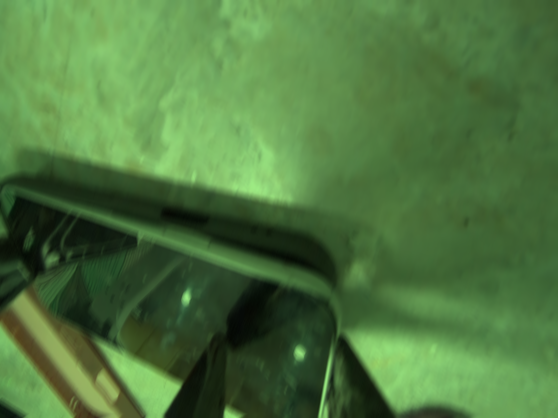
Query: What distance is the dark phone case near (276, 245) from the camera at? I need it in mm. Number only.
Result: 88
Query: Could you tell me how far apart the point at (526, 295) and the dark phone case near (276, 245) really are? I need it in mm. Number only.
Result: 67
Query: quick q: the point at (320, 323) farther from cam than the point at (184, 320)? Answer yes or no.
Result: no
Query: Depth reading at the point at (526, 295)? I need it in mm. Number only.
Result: 77
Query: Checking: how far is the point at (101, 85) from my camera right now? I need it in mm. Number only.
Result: 92
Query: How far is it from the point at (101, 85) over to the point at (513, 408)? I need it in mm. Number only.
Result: 165
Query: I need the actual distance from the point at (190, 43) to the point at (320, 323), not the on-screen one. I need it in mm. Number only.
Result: 82
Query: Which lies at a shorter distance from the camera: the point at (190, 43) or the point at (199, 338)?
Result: point at (190, 43)
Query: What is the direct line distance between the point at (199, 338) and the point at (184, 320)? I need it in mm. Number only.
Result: 8
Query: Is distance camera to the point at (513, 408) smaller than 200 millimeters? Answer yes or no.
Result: yes
